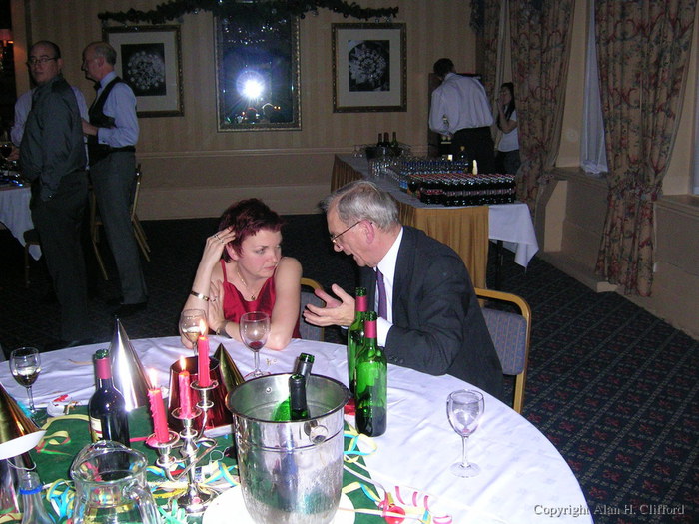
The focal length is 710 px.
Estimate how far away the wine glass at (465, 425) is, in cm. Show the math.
Edges: (465, 389), (465, 478)
True size: about 18.5 cm
Size in the image = 478 - 389 = 89 px
Depth = focal length * true size / size in the image = 710 * 18.5 / 89 = 147.6 cm
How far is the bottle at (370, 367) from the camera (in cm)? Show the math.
Edges: (371, 311), (371, 437)
True size: about 29.2 cm
Size in the image = 437 - 311 = 126 px
Depth = focal length * true size / size in the image = 710 * 29.2 / 126 = 164.5 cm
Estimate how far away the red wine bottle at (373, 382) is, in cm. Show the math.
Edges: (372, 312), (370, 437)
True size: about 29.2 cm
Size in the image = sqrt((372 - 370)^2 + (437 - 312)^2) = 125 px
Depth = focal length * true size / size in the image = 710 * 29.2 / 125 = 165.9 cm
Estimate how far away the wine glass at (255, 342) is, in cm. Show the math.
Edges: (254, 311), (254, 378)
True size: about 18.5 cm
Size in the image = 378 - 311 = 67 px
Depth = focal length * true size / size in the image = 710 * 18.5 / 67 = 196.0 cm
